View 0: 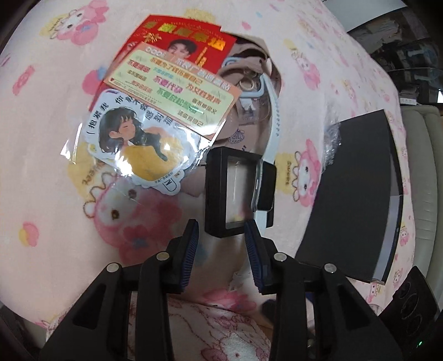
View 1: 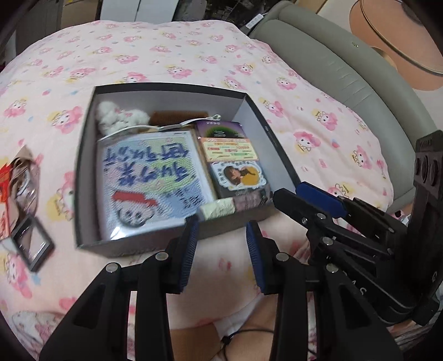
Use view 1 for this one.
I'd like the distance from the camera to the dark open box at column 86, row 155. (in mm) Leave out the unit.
158
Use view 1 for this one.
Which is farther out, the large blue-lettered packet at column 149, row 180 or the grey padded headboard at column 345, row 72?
grey padded headboard
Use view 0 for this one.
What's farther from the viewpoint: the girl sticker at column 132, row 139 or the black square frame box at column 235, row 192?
black square frame box
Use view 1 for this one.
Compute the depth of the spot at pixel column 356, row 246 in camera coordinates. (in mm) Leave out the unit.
70
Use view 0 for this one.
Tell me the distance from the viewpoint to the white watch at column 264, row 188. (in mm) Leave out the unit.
142
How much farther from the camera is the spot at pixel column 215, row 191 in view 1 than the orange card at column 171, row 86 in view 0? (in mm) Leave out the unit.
146
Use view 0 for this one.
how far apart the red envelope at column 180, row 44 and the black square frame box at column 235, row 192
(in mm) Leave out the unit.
148
